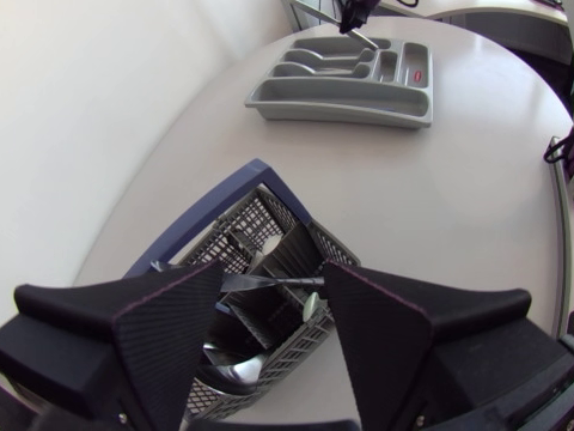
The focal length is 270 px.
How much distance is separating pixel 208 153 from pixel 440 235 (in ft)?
1.547

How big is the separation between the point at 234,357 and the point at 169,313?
22.0cm

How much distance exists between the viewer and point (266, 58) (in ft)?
2.355

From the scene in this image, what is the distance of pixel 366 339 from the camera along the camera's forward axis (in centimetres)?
7.1

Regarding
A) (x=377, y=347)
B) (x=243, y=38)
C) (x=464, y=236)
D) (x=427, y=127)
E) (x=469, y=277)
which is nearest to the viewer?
(x=377, y=347)

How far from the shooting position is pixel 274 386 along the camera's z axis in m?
0.288

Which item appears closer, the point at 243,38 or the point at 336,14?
the point at 243,38

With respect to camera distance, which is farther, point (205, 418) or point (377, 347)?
point (205, 418)

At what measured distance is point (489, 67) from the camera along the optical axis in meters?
0.419

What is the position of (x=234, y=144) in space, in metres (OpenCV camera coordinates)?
(-0.108, -0.147, 0.543)

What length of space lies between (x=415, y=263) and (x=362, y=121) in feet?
0.860

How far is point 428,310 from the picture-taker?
0.048 m

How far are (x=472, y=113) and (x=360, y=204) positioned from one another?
0.287m

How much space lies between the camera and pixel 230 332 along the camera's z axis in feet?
0.899

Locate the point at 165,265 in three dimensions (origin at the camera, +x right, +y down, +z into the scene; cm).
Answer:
(-7.7, 3.3, 15.9)

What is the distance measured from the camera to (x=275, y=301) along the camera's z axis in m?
0.318

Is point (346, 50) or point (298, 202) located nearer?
point (298, 202)

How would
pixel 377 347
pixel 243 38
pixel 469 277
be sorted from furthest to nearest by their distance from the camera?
pixel 243 38, pixel 469 277, pixel 377 347

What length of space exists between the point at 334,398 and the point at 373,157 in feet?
1.141

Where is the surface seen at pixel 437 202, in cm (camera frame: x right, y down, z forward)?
(21.0, -1.4, 33.7)

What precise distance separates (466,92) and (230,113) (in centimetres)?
53.8

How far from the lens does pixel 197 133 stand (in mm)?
618

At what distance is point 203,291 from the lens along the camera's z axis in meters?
0.085
